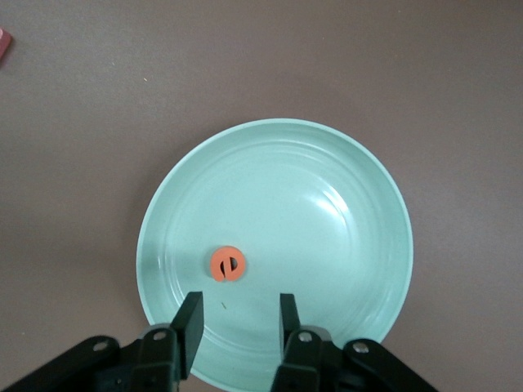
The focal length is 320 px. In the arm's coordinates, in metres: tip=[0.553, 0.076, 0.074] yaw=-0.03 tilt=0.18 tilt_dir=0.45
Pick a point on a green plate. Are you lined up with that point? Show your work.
Green plate: at (359, 204)
Spot straight below the gripper: (233, 275)
Gap right in the picture ≈ 0.098 m
Gap up in the picture ≈ 0.050 m
Picture right, in the arm's axes = (cos(yaw), sin(yaw)) = (cos(-0.03), sin(-0.03)) = (1.000, -0.030)
Picture up, in the arm's axes = (-sin(yaw), cos(yaw)) = (0.030, 1.000)
Move = gap right · picture right + gap up · picture up = 0.098 · (1.000, -0.030) + 0.050 · (0.030, 1.000) = (0.100, 0.047) m
Goal = tip + move = (0.553, 0.076) + (0.100, 0.047) = (0.653, 0.123) m
Length of the move = √(0.100² + 0.047²) = 0.110 m
Lined up (within 0.02 m)? 0.110 ≥ 0.02, so no
